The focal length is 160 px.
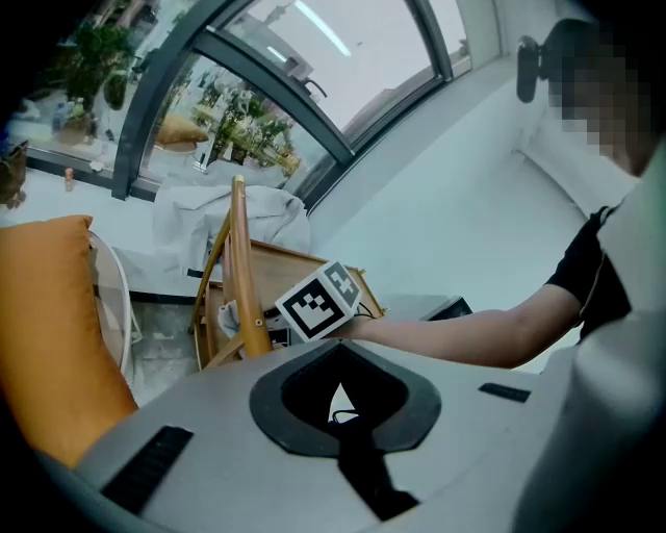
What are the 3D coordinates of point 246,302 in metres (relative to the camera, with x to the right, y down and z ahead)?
(-0.099, 0.042, 0.157)

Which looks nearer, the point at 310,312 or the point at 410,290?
the point at 310,312

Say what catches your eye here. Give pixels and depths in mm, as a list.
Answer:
- post [246, 272]: 177 mm

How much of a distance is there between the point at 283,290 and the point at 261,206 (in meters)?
0.47

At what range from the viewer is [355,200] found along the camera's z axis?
74.0cm

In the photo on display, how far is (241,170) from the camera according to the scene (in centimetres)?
73.6

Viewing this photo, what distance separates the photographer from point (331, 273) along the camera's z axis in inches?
7.07

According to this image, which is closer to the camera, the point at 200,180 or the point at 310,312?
the point at 310,312

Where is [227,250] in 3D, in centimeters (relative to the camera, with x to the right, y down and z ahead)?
(-23.1, -3.0, 29.7)

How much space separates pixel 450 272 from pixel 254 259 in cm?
154.6

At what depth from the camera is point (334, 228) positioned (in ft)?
2.59

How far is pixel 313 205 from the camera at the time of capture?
0.88 metres

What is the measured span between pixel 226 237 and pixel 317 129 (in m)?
0.62

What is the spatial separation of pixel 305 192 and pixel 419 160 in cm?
67.1

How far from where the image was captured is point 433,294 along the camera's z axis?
4.391 ft

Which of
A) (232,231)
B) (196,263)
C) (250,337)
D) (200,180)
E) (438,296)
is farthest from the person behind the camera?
(438,296)

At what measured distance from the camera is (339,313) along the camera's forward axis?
164 mm

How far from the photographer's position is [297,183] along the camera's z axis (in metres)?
1.00
